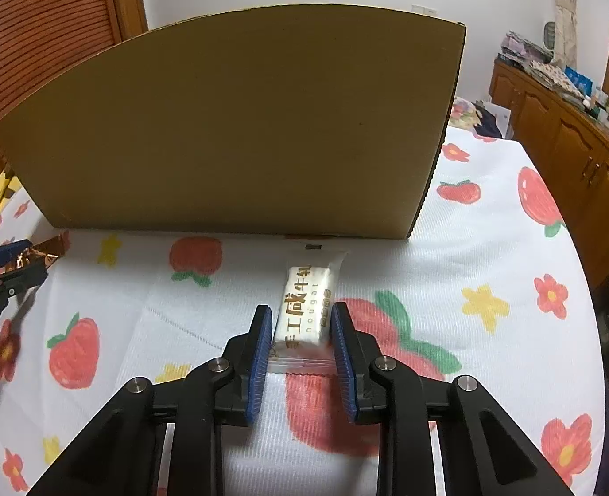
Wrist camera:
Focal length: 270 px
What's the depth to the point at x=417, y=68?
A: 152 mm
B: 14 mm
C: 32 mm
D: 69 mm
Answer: D: 69 mm
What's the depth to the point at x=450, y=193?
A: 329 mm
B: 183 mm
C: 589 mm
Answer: B: 183 mm
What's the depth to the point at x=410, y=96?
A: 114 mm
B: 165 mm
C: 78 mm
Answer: C: 78 mm
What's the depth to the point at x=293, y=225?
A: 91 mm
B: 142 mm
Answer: B: 142 mm
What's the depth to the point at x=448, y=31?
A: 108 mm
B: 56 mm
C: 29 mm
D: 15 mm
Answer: B: 56 mm
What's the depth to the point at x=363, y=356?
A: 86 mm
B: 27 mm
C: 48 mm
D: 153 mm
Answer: A: 86 mm
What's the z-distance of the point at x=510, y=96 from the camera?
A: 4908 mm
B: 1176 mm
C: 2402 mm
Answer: B: 1176 mm
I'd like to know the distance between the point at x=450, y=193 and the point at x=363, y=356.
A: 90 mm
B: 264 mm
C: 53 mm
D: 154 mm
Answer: D: 154 mm
